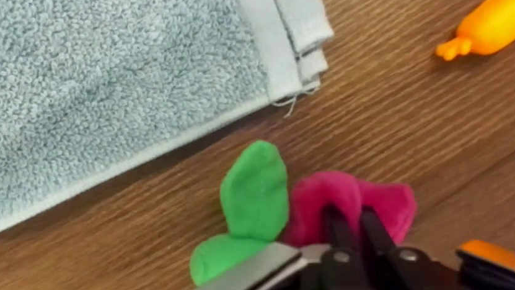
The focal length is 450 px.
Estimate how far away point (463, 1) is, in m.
0.200
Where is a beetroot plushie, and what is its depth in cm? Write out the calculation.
Pixel: (307, 207)
Opposite edges: (290, 210), (415, 204)
Apparent span = sqrt((415 - 290)**2 + (210 - 204)**2) = 125 px
True span ~ 4.8 cm
Distance = focal length * true span / apparent span = 450 * 4.8 / 125 = 17.3 cm
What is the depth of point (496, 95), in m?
0.207
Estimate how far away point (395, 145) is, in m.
0.207
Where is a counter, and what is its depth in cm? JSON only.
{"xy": [510, 148], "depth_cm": 21.1}
